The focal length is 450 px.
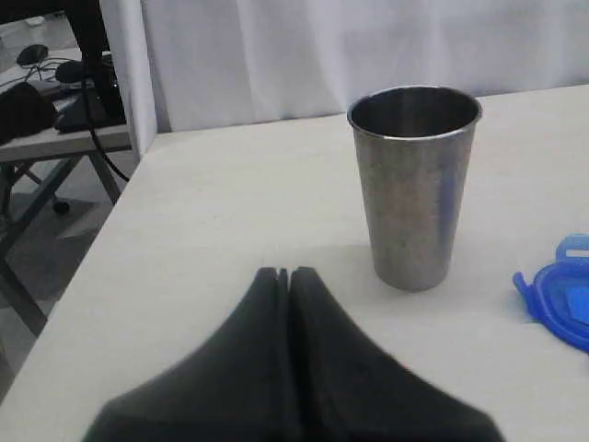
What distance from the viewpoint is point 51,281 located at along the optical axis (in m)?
1.44

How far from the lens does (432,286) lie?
1.197 feet

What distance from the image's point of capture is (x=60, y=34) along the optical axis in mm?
1129

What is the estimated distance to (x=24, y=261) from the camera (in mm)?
1544

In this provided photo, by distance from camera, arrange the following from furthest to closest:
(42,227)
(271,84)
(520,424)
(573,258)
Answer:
1. (42,227)
2. (271,84)
3. (573,258)
4. (520,424)

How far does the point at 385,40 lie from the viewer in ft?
2.05

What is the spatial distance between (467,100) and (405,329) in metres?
0.17

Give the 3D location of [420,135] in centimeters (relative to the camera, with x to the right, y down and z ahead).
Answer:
(10.1, -5.1, 35.9)

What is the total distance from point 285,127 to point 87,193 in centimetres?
146.9

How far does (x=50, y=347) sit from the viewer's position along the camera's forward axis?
1.220ft

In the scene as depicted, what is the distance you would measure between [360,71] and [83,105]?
0.52m

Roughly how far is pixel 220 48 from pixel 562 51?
473mm

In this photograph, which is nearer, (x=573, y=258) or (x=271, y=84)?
(x=573, y=258)

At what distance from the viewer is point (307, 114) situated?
679 millimetres

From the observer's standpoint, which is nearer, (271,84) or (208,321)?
(208,321)

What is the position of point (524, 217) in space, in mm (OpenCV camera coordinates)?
(213, 16, 421)

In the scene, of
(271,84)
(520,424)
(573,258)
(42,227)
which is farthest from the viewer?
(42,227)

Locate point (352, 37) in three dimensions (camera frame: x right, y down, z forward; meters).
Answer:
(0.081, -0.223, 0.621)

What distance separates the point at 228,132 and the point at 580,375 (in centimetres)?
52.8

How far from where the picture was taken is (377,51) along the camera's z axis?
24.91 inches

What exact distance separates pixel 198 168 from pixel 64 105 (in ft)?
1.43

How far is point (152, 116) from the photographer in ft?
2.21

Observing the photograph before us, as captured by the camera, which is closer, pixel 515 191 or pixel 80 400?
pixel 80 400
